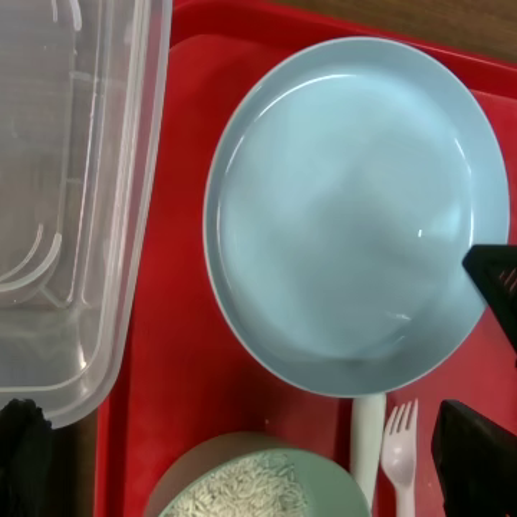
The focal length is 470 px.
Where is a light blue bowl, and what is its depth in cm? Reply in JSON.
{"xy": [358, 193], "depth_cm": 25.4}
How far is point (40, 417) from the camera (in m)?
0.09
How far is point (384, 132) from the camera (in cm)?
25.1
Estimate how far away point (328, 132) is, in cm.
24.3
